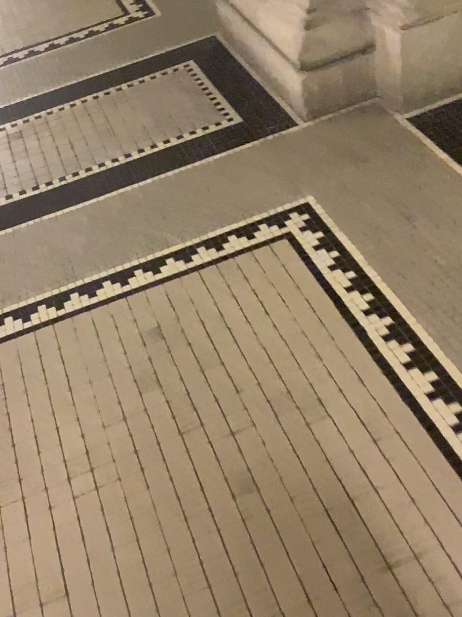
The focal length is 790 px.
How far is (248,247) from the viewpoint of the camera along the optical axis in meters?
1.84

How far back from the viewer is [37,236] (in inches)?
79.6

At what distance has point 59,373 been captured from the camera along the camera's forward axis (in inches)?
64.7

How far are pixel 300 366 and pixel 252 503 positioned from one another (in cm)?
31

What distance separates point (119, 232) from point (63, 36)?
1374 millimetres

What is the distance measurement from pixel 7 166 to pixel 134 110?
43 cm

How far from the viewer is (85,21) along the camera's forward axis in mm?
3048

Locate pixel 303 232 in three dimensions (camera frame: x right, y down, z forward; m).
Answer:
(0.17, -0.18, 1.84)

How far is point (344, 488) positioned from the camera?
134cm

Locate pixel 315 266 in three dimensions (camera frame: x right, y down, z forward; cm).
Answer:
(18, -9, 174)

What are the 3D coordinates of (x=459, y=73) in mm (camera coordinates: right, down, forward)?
(616, -634, 2135)

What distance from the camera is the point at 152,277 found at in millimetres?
1816

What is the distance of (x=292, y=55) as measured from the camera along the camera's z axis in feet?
7.24

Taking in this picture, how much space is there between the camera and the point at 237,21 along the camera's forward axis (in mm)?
2403

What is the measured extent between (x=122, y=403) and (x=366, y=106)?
3.75ft

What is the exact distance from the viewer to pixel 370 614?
1.19 metres

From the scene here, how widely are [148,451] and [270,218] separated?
70 centimetres
